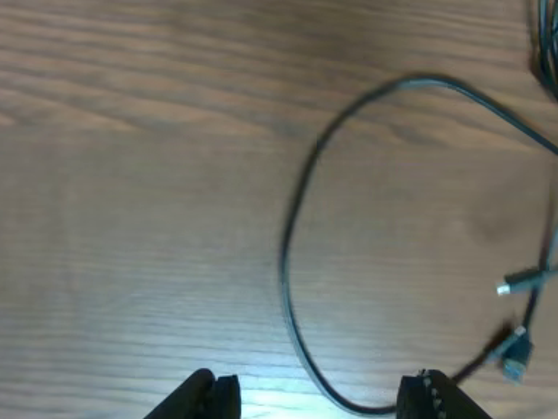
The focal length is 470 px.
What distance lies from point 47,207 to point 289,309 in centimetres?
16.7

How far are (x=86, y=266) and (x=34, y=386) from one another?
8.2cm

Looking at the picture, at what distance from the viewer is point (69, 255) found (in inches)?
12.20

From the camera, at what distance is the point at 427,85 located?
0.32m

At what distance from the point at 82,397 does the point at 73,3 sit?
25.2cm

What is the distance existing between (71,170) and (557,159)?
0.33 m

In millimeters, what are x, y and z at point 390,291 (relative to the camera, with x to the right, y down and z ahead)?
(76, 56, 314)

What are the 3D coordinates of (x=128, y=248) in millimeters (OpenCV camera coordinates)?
(-96, 25, 311)

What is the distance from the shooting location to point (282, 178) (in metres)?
0.32

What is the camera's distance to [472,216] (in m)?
0.32

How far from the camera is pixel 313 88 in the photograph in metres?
0.32

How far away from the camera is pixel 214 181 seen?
1.032ft

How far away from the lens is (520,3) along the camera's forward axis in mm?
326

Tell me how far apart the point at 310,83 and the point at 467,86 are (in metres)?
0.11

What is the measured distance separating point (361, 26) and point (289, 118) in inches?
3.16

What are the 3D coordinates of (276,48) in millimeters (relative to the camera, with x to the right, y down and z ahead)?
(-1, -107, 320)

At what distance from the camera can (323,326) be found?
31.1cm

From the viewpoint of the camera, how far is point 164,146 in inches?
12.40
